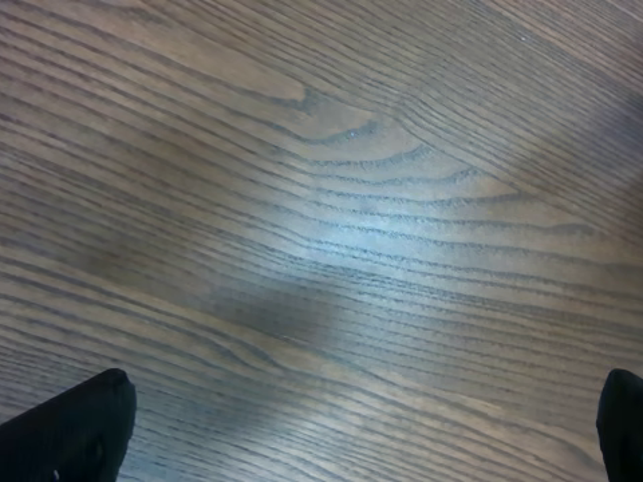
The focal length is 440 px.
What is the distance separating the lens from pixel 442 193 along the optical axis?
0.234 metres

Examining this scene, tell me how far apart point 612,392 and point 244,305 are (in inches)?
6.60

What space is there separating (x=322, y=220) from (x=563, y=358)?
0.539 feet

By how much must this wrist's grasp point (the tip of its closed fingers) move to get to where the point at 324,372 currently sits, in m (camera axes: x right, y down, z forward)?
(-0.006, 0.033, 0.128)

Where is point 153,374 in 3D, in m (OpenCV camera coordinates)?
(-0.078, 0.063, 0.211)

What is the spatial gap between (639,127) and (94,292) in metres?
0.320

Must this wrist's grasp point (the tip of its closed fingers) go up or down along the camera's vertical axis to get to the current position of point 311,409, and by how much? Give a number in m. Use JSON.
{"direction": "down", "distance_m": 0.051}

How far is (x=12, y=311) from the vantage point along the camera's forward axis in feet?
0.666

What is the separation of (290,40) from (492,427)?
0.236 meters

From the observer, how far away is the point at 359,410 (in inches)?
8.88

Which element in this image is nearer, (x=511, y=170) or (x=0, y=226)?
(x=0, y=226)

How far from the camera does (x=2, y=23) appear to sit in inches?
8.06

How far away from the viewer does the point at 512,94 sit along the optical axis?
0.241 m

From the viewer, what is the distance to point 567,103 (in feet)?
0.808

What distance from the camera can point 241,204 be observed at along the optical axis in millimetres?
218

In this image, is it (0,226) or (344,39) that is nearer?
(0,226)

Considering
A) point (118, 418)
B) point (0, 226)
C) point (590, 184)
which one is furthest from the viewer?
point (590, 184)

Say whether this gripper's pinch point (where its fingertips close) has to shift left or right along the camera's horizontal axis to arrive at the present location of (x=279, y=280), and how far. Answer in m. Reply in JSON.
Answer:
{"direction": "left", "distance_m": 0.028}

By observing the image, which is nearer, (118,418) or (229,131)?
(118,418)

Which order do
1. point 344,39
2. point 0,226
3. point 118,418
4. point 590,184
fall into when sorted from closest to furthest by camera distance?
point 118,418 → point 0,226 → point 344,39 → point 590,184

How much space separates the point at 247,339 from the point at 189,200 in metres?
0.073

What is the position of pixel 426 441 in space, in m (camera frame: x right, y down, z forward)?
(0.057, 0.109, 0.231)

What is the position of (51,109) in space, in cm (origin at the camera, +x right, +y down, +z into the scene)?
(-12.1, -6.0, 20.7)

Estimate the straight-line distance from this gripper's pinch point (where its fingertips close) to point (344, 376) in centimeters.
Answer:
13.5

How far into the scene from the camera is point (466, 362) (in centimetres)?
23.5

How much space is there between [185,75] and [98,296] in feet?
0.366

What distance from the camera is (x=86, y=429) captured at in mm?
81
